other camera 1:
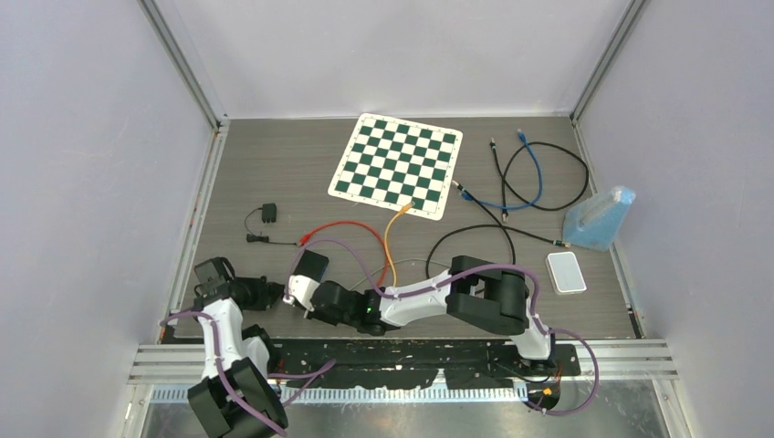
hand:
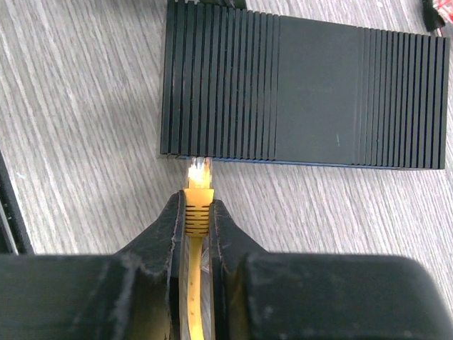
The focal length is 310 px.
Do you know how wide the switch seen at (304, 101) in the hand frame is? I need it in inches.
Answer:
2.5 inches
